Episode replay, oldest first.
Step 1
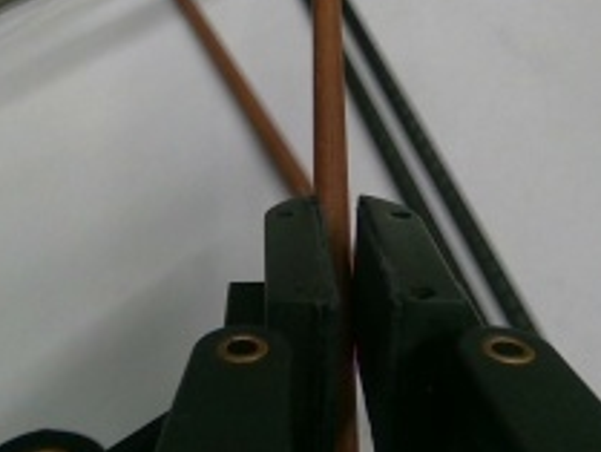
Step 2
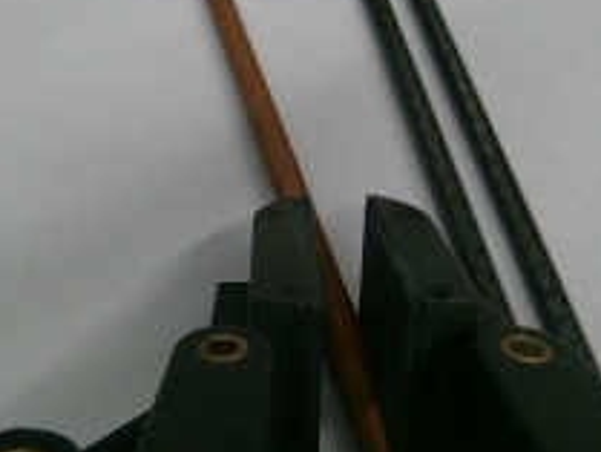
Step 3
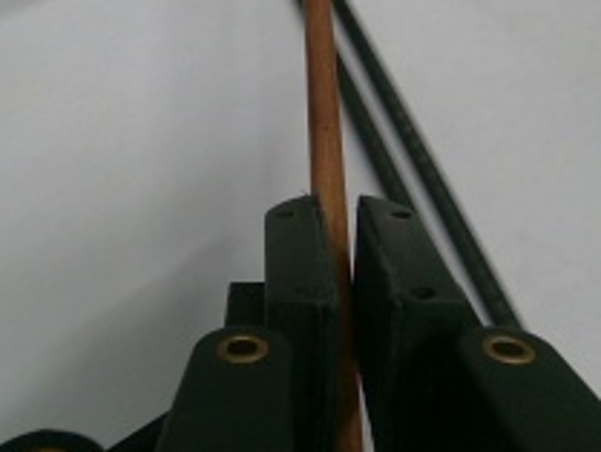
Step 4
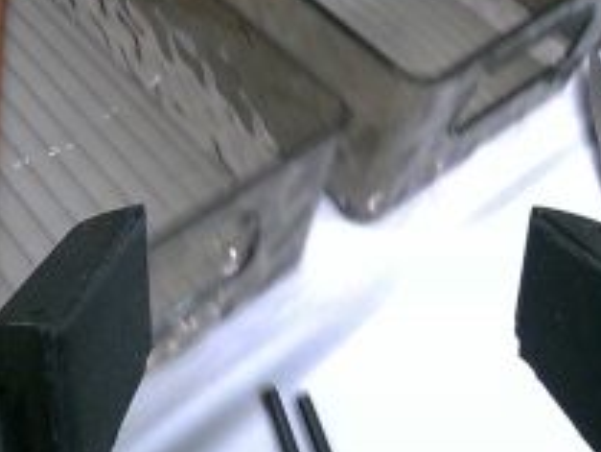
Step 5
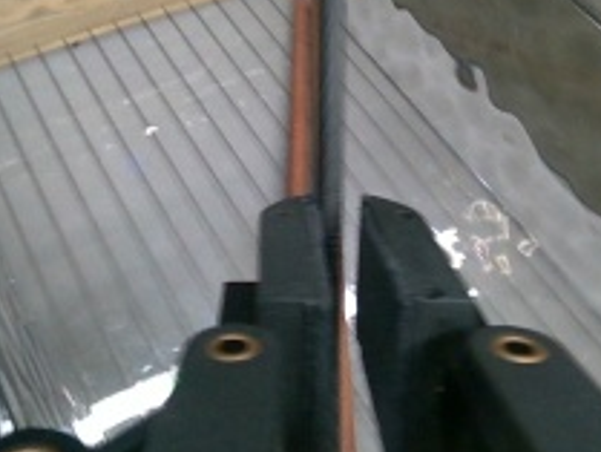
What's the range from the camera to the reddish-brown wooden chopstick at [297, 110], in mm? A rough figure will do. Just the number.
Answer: 220
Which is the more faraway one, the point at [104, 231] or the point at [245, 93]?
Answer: point at [245, 93]
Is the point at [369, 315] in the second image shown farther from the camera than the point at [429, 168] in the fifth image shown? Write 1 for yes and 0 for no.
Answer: 0
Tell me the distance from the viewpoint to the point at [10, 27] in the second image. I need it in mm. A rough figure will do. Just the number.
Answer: 135
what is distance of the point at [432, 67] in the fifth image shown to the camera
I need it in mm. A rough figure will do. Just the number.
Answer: 215
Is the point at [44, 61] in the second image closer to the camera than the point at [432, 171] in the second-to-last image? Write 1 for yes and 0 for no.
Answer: 1
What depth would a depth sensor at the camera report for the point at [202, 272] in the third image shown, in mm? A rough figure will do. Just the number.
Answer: 145
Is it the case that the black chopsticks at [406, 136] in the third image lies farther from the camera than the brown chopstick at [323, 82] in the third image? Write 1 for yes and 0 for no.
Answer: 1
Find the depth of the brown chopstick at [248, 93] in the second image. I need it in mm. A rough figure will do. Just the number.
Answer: 130
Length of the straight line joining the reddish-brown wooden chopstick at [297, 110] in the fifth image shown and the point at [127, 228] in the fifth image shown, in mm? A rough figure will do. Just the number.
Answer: 72
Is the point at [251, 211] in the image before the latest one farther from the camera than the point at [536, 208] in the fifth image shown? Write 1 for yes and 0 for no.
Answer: 0
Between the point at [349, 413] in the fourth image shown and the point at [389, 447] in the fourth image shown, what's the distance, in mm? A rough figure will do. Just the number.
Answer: 16
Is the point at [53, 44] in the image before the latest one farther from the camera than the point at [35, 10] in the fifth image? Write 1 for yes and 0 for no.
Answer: 1
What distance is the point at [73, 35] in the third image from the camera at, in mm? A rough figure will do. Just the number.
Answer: 170
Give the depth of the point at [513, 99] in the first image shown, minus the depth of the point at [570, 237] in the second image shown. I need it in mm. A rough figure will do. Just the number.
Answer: 73
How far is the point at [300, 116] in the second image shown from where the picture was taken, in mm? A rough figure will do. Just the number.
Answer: 130
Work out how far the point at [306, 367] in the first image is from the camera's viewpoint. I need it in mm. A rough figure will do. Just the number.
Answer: 79
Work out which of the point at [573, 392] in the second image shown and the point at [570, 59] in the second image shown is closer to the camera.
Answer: point at [573, 392] in the second image shown
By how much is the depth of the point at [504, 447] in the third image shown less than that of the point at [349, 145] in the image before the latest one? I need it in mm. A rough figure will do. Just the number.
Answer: 161
